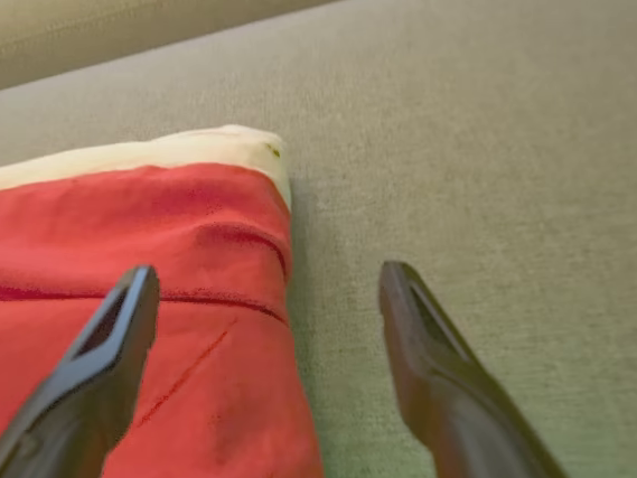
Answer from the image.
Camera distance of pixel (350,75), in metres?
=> 0.261 metres
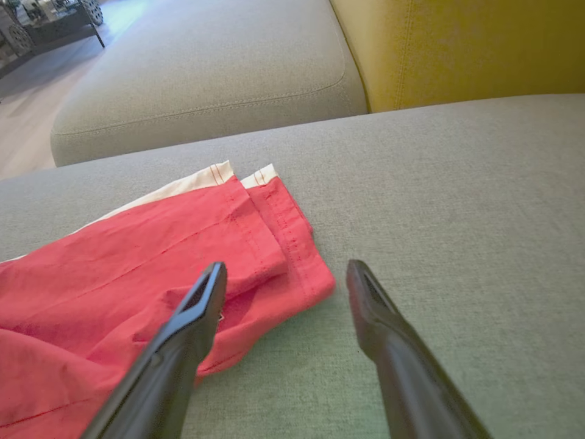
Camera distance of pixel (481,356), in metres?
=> 0.146 metres
